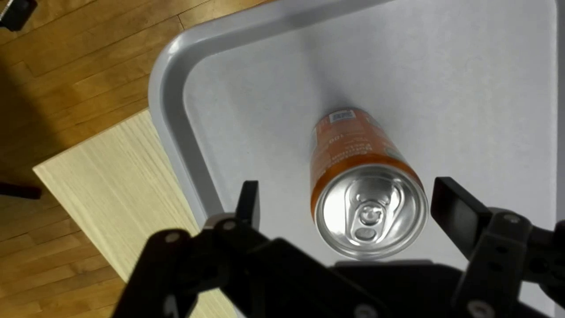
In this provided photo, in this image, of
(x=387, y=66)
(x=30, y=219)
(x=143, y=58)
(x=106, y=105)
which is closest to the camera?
(x=387, y=66)

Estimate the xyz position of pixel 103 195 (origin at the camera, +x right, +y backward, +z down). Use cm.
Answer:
(-16.1, -28.5, 3.6)

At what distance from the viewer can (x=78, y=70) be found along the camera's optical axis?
976 millimetres

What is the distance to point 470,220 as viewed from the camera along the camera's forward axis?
0.415 feet

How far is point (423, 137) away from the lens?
0.808 feet

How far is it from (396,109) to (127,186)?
23.2 centimetres

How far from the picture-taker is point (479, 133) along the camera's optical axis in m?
0.24

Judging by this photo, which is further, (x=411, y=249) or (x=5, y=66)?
(x=5, y=66)

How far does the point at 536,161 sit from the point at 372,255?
6.91 inches

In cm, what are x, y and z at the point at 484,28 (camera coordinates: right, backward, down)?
(13.3, -21.7, -8.5)

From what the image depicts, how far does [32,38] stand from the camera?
95.4 centimetres

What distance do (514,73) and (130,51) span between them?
0.97m

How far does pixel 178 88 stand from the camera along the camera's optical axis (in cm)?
24.0

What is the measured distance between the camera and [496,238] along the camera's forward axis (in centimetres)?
9.5

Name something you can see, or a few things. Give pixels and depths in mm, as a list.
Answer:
- grey tray (247, 111): 247 mm
- orange can (348, 145): 168 mm

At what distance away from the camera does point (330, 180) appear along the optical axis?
0.15 meters

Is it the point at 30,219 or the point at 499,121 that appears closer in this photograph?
the point at 499,121
